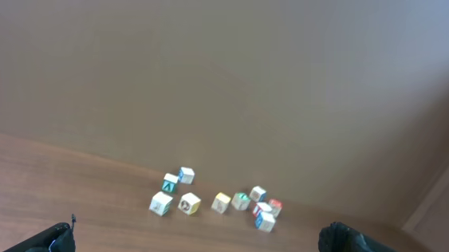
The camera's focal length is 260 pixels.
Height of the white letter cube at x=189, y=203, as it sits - 3.0 centimetres
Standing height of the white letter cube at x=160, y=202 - 3.0 centimetres
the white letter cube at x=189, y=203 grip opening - 4.2 centimetres
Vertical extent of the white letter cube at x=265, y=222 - 2.9 centimetres
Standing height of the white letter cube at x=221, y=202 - 2.9 centimetres
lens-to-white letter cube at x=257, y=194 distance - 70.0 centimetres
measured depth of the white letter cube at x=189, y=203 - 52.4 centimetres
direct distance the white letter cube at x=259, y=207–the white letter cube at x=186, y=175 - 19.3 centimetres
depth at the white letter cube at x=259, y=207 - 61.7 centimetres
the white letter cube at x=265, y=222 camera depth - 57.4 centimetres
